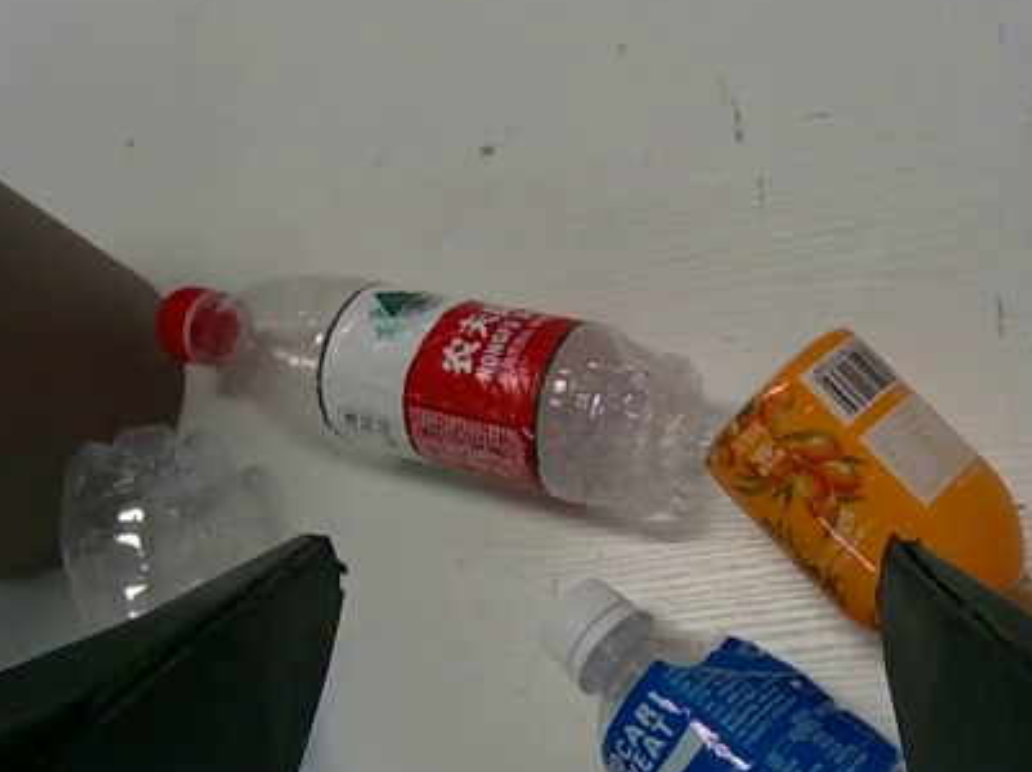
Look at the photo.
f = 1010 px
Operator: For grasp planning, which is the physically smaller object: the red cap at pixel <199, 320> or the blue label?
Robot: the red cap
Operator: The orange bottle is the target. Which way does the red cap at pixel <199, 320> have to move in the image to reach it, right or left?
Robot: right
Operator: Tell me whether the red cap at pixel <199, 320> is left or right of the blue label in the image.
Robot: left
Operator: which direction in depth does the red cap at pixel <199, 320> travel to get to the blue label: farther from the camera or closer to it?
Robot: closer
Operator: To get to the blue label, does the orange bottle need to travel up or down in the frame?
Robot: down
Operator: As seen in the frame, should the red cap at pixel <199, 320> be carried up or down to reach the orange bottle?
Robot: down
